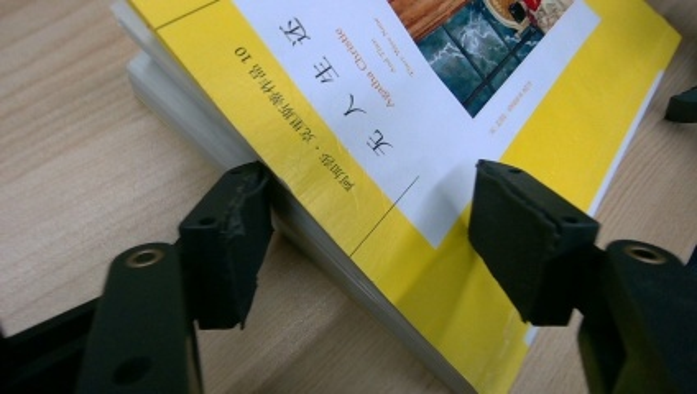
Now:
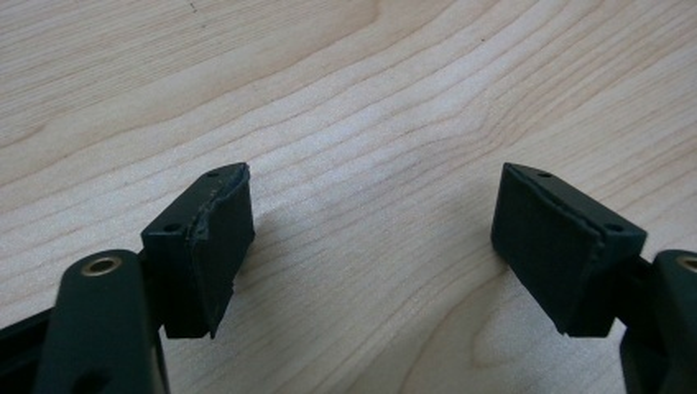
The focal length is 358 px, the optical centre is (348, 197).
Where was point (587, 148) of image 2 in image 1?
[35, 217]
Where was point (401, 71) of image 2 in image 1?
out of view
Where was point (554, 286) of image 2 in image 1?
on the gripper
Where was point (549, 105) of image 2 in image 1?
[7, 162]
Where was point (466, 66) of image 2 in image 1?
out of view
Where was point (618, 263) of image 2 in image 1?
on the gripper
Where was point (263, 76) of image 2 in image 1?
out of view
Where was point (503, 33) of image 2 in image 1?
out of view
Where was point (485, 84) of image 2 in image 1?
out of view
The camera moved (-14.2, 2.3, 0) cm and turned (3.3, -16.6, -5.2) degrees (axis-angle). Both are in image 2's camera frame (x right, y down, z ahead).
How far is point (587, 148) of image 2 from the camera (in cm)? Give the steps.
Match in image 1: (35, 217)
Lens distortion: small
With the camera's turn undone = (35, 217) rotated by (-3.3, 16.6, 5.2) degrees = (183, 213)
Shift in x = 183 − 587 = -404 px
Pixels from centre = 183 − 348 = -165 px
Depth = (focal length × move right − pixels from centre × move ahead) / shift = (358 × (-14.2) − (-165) × 0) / (-404) = (-5083.6 − 0) / (-404) = -5083.6 / (-404) = 12.6 cm
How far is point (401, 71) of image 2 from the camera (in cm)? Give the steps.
Match in image 1: out of view, so can't triangulate
Estimated depth ≈ 13.9 cm
